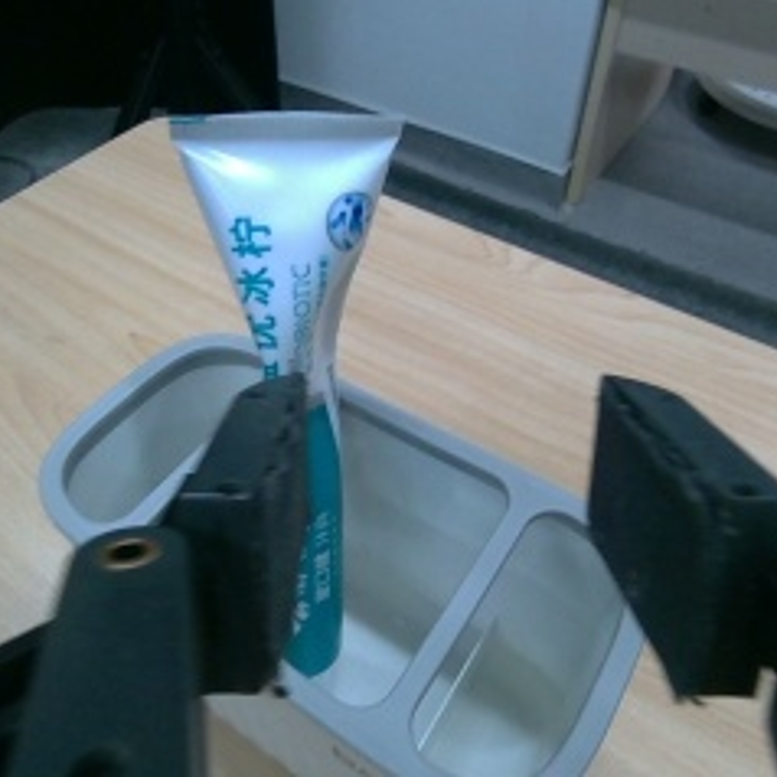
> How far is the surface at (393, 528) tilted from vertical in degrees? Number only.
6
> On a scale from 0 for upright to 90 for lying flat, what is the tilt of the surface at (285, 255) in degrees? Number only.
29
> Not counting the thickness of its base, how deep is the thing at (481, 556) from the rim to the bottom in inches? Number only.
4.5
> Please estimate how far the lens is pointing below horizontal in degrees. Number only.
49
